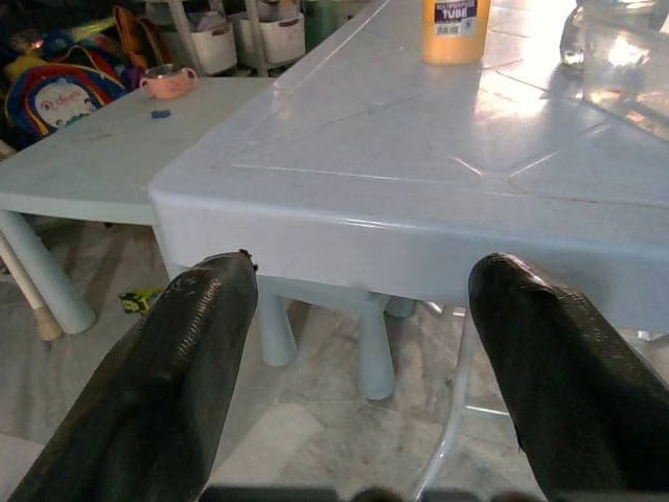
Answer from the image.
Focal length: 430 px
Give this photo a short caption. Gripper fingers facing a plastic table
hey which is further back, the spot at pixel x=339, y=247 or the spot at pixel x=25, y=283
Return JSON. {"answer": "spot at pixel x=25, y=283"}
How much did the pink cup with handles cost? Can't tell from the photo.
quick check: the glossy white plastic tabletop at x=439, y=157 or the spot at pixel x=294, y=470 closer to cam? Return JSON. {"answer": "glossy white plastic tabletop at x=439, y=157"}
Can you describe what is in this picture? Two dark gripper fingers point toward a pale plastic table with a yellow-orange container and clear items on it, with a second table, a pink cup and colorful bags behind.
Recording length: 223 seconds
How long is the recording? 223 seconds
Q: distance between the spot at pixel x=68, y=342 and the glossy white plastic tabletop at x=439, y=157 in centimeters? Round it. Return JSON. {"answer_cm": 117}
